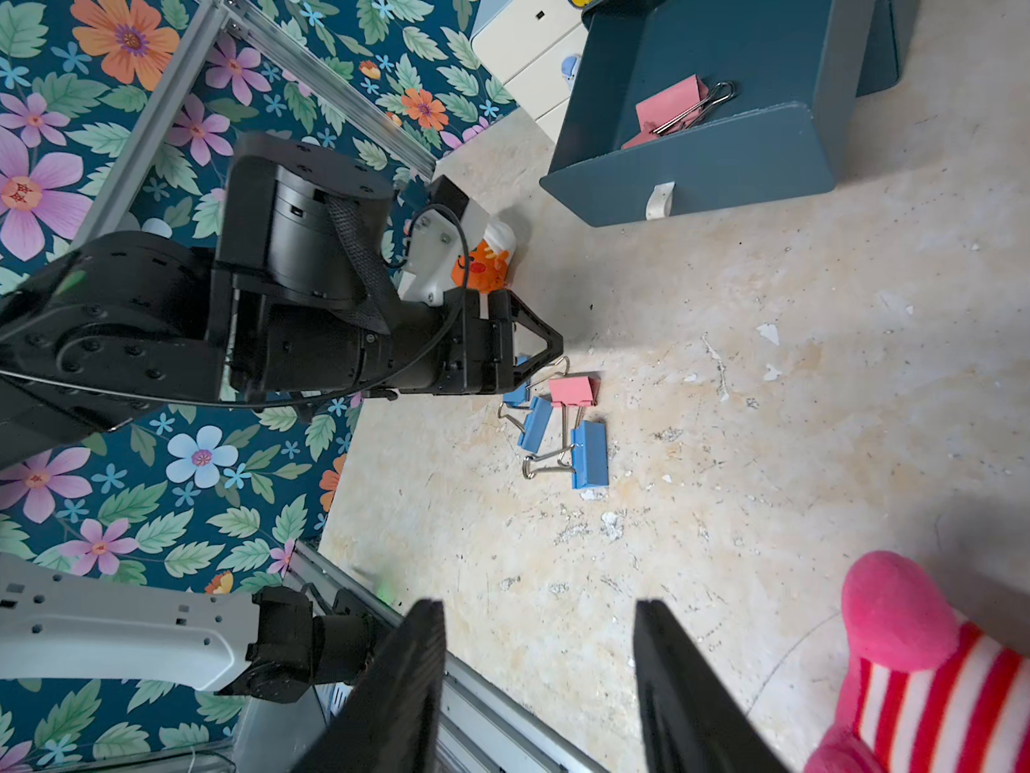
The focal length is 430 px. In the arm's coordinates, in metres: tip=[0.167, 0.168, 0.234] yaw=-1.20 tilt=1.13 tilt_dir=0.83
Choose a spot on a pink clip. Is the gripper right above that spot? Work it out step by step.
Pink clip: pixel (674, 104)
Spot straight below the gripper: (811, 621)
Offset right in the image: about 0.014 m, ignoring height (the point only appears left of the landing spot because of the viewpoint)
Offset up in the image: about 0.315 m
Image right, in the arm's axes = (cos(yaw), sin(yaw)) = (cos(-1.20), sin(-1.20)) = (0.362, -0.932)
Image up, in the arm's axes = (-sin(yaw), cos(yaw)) = (0.932, 0.362)
Move = offset right * image right + offset up * image up = 0.014 * (0.362, -0.932) + 0.315 * (0.932, 0.362) = (0.299, 0.101) m
New position = tip + move = (0.167, 0.168) + (0.299, 0.101) = (0.466, 0.269) m
Length of the move = sqrt(0.299^2 + 0.101^2) = 0.316 m
Lined up (within 0.02 m)? 0.316 >= 0.02, so no
